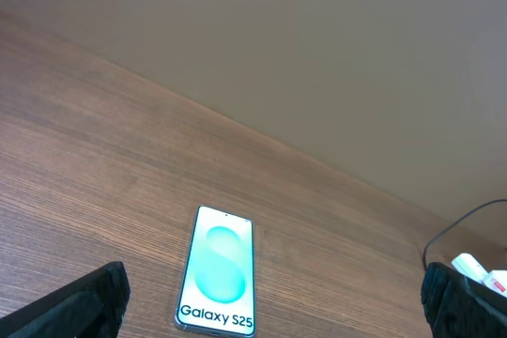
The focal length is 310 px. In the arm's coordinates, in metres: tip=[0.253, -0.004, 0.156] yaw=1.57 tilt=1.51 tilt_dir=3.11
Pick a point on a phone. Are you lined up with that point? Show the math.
Phone: pixel (219, 272)
Going straight down, the gripper lands: below the image
Gap right in the image: about 0.023 m
Gap up in the image: about 0.138 m
Image right, in the arm's axes = (cos(yaw), sin(yaw)) = (cos(1.57), sin(1.57)) = (0.001, 1.000)
Image up, in the arm's axes = (-sin(yaw), cos(yaw)) = (-1.000, 0.001)
Move = gap right * image right + gap up * image up = 0.023 * (0.001, 1.000) + 0.138 * (-1.000, 0.001) = (-0.138, 0.023) m
Target = tip + move = (0.253, -0.004) + (-0.138, 0.023) = (0.115, 0.019) m
Length of the move = sqrt((-0.138)^2 + 0.023^2) = 0.140 m
Lined up (within 0.02 m)? 0.140 >= 0.02, so no
